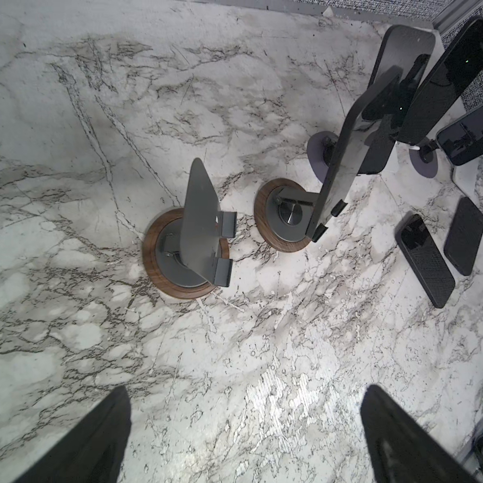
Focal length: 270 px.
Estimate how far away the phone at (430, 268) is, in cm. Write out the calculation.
Physical size ≈ 14.7 cm
Edge pixels: (405, 222), (447, 300)
Size in the image = √((447 − 405)² + (300 − 222)²) = 89 px
Distance = focal length × physical size ÷ size in the image = 270 × 14.7 ÷ 89 = 44.6 cm
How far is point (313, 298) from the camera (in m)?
0.357
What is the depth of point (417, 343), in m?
0.424
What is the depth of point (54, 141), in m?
0.262
